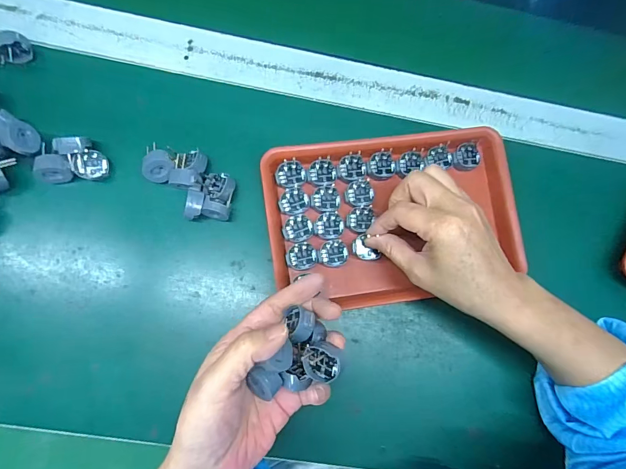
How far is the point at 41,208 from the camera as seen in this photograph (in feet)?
1.128

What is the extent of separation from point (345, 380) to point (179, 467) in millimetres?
160

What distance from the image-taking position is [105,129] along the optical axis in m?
0.372

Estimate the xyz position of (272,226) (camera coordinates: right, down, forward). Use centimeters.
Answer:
(-3.7, -0.6, 34.2)

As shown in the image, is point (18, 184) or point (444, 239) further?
point (18, 184)

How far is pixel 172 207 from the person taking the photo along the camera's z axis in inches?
14.19

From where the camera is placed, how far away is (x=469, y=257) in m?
0.272

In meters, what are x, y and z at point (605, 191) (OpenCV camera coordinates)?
(0.322, -0.047, 0.410)

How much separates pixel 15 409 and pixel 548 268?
56.2 cm

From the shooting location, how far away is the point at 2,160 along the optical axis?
0.340 metres

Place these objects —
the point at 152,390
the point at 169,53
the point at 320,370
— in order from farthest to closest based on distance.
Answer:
the point at 169,53, the point at 152,390, the point at 320,370

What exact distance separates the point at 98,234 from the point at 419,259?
0.290 m

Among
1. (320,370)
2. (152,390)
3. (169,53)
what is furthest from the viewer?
(169,53)

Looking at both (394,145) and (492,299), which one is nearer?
(492,299)

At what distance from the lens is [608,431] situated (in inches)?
10.83

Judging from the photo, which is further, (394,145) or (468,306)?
(394,145)

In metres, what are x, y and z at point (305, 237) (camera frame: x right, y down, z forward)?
(-0.007, 0.004, 0.350)

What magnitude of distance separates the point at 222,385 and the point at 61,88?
0.339m

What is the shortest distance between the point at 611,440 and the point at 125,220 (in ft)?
1.495

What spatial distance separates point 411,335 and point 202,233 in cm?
22.4

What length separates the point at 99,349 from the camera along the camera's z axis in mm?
328

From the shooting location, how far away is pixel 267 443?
0.257m

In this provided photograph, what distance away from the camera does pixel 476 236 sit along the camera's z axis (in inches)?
10.92
